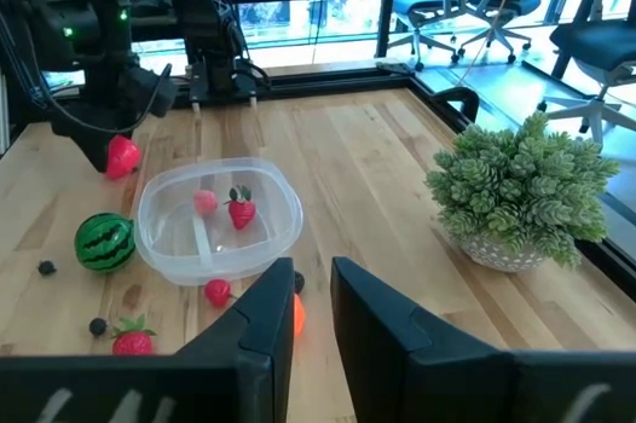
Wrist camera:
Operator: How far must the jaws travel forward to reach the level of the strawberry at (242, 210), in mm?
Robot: 324
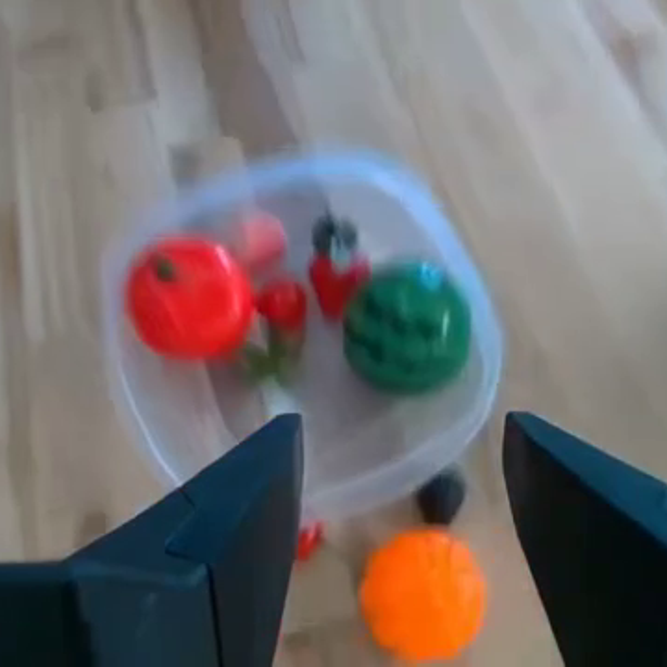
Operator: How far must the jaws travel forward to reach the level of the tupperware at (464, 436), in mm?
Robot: 170
